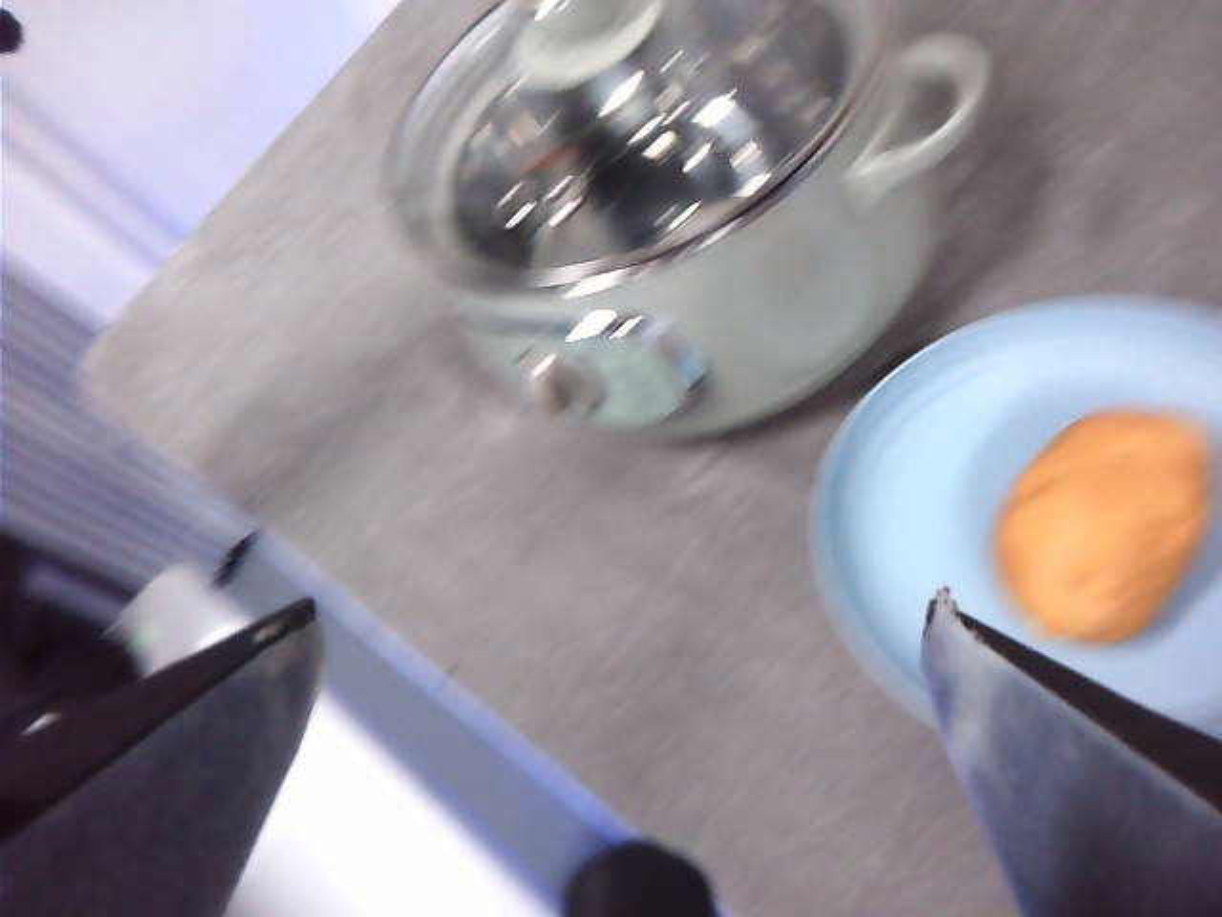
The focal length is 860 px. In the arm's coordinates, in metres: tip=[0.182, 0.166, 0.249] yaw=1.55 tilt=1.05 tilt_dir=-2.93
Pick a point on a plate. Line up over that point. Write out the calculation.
Plate: at (923, 463)
Spot straight below the gripper: (861, 898)
Gap right in the image ≈ 0.056 m
Gap up in the image ≈ 0.167 m
Image right, in the arm's axes = (cos(yaw), sin(yaw)) = (cos(1.55), sin(1.55)) = (0.021, 1.000)
Image up, in the arm's axes = (-sin(yaw), cos(yaw)) = (-1.000, 0.021)
Move = gap right × image right + gap up × image up = 0.056 × (0.021, 1.000) + 0.167 × (-1.000, 0.021) = (-0.166, 0.060) m
Goal = tip + move = (0.182, 0.166) + (-0.166, 0.060) = (0.016, 0.226) m
Distance to move = √((-0.166)² + 0.060²) = 0.177 m
Lined up before moving (within 0.02 m)? 0.177 ≥ 0.02, so no
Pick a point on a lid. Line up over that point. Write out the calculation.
Lid: at (587, 138)
Spot straight below the gripper: (861, 898)
Gap right in the image ≈ -0.080 m
Gap up in the image ≈ 0.372 m
Image right, in the arm's axes = (cos(yaw), sin(yaw)) = (cos(1.55), sin(1.55)) = (0.021, 1.000)
Image up, in the arm's axes = (-sin(yaw), cos(yaw)) = (-1.000, 0.021)
Move = gap right × image right + gap up × image up = -0.080 × (0.021, 1.000) + 0.372 × (-1.000, 0.021) = (-0.374, -0.072) m
Goal = tip + move = (0.182, 0.166) + (-0.374, -0.072) = (-0.192, 0.094) m
Distance to move = √((-0.374)² + (-0.072)²) = 0.381 m
Lined up before moving (within 0.02 m)? 0.381 ≥ 0.02, so no
